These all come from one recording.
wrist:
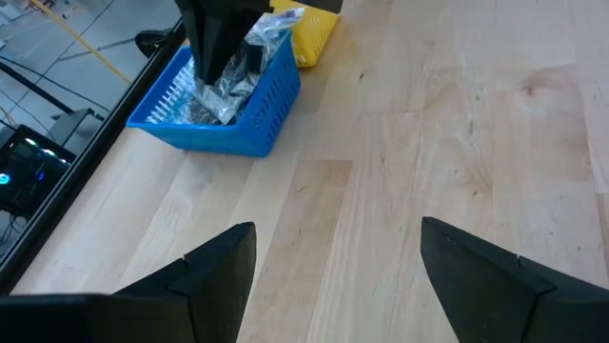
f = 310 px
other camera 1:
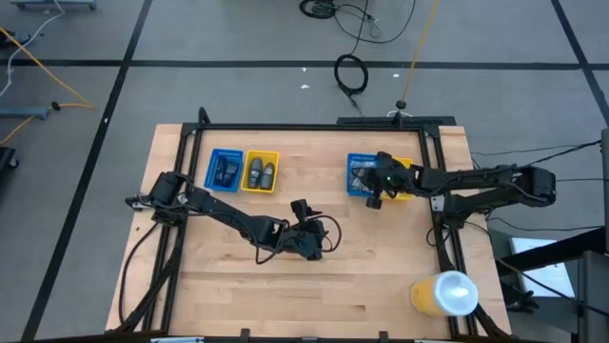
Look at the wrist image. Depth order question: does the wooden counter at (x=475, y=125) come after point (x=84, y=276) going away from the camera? no
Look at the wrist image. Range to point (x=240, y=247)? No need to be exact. 88 mm
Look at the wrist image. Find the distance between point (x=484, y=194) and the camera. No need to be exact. 188 mm
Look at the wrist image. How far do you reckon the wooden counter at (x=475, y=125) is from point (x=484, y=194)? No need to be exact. 55 mm
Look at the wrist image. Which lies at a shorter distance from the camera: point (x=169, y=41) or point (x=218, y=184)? point (x=218, y=184)
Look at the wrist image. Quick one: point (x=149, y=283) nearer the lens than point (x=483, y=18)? yes
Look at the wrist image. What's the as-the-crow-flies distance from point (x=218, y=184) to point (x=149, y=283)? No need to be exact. 234 mm
